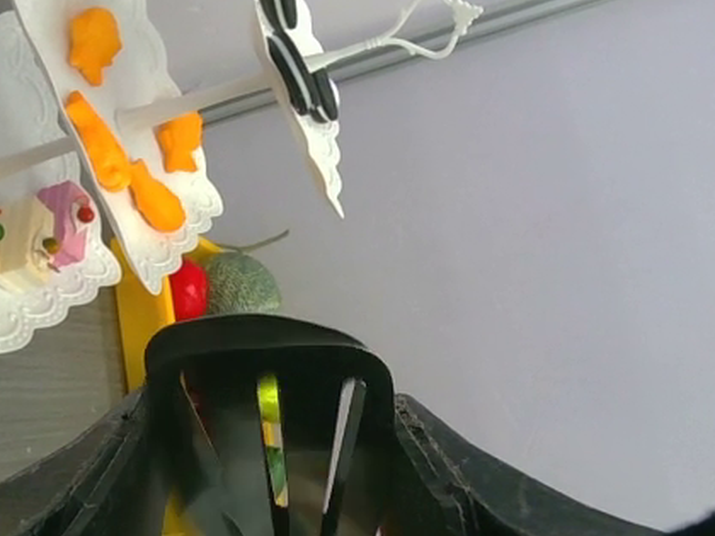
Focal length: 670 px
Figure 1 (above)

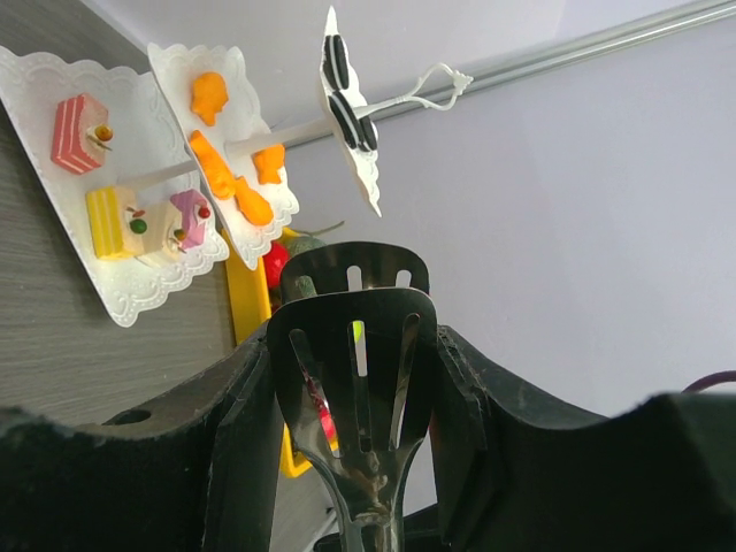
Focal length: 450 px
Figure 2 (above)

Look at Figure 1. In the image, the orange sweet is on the left.
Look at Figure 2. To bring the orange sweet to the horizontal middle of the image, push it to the right.
